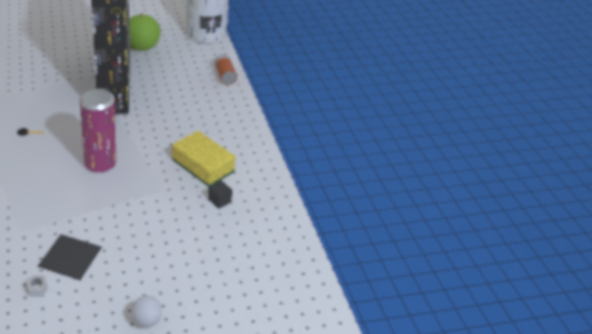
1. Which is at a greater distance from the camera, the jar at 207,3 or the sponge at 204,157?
The jar
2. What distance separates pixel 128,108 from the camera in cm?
132 centimeters
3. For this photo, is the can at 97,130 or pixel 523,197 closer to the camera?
The can at 97,130
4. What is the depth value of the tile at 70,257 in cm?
107 centimeters
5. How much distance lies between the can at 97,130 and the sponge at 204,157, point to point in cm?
18 centimeters
